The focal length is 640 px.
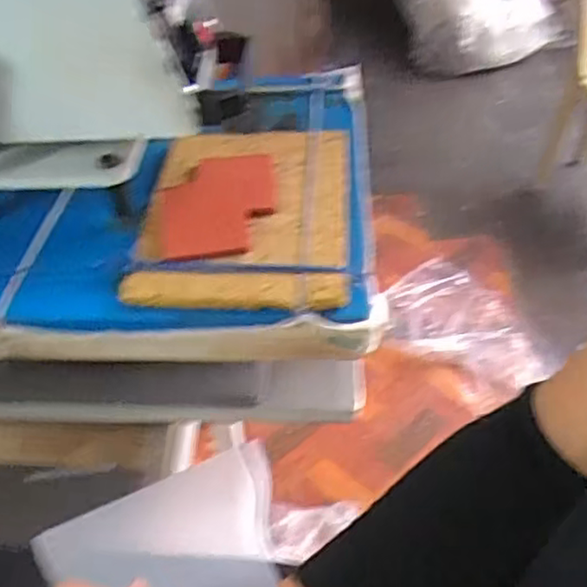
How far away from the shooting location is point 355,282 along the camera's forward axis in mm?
549

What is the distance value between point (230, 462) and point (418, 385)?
1279mm

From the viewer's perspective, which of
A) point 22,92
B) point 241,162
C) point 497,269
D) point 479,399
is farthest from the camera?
point 497,269

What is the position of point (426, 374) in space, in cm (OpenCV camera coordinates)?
(36.9, 22.6, 181.4)

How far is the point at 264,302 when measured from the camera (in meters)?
0.529

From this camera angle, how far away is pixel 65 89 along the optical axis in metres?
0.521

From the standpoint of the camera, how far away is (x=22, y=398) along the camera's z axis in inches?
25.88

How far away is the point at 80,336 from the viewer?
21.55 inches

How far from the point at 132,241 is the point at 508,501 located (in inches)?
14.63

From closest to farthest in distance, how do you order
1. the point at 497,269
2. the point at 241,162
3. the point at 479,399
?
the point at 241,162, the point at 479,399, the point at 497,269

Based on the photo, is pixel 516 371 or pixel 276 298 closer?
pixel 276 298

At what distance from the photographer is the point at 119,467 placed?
2.263ft

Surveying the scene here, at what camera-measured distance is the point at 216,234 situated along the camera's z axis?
1.884ft

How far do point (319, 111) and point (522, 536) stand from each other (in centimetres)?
54.3

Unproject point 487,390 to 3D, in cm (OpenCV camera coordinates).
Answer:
(53.2, 26.8, 179.7)

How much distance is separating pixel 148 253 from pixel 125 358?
9.6 centimetres

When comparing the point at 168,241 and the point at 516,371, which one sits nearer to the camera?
the point at 168,241

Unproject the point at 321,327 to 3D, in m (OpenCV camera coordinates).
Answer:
(0.023, 0.028, 0.528)

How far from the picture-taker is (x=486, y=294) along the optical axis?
2063 millimetres

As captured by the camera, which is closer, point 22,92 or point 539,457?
point 539,457

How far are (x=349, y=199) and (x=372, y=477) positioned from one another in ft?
3.651

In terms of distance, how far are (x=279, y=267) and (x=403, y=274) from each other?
1638mm

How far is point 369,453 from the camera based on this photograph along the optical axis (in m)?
1.607
